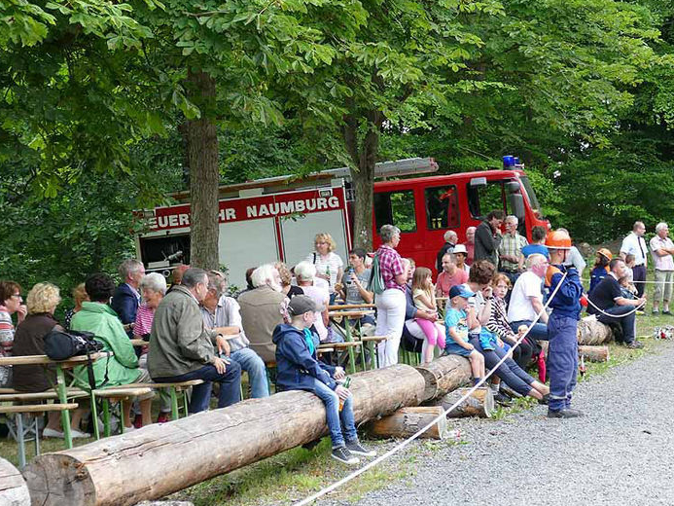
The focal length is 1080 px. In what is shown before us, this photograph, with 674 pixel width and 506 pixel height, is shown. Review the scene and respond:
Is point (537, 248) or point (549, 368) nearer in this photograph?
point (549, 368)

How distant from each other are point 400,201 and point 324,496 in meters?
15.1

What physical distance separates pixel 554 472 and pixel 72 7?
5.13 meters

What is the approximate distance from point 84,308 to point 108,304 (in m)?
0.77

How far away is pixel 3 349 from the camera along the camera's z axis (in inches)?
361

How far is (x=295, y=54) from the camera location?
10283 millimetres

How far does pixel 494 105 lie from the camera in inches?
956

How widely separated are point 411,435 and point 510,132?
17374 millimetres

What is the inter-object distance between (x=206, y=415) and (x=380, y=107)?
7.52 m

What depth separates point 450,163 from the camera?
82.8 ft

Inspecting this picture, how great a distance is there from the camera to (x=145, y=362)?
33.1 ft

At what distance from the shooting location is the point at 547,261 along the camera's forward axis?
12447 mm

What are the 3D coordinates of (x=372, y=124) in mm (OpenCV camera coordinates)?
(587, -2161, 18062)

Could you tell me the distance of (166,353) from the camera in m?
8.51

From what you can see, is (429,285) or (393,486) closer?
(393,486)

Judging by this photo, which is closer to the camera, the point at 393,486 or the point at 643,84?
the point at 393,486

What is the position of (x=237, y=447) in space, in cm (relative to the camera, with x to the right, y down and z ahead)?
(-65, 128, 718)

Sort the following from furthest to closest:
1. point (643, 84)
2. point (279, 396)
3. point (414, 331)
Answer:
1. point (643, 84)
2. point (414, 331)
3. point (279, 396)

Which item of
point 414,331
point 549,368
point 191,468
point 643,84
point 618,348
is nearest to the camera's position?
point 191,468

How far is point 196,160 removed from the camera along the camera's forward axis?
13231 mm

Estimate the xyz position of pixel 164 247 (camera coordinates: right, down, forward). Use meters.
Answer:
(-3.46, -0.11, 21.86)

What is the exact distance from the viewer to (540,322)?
12.4m

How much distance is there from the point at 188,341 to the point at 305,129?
6122 mm
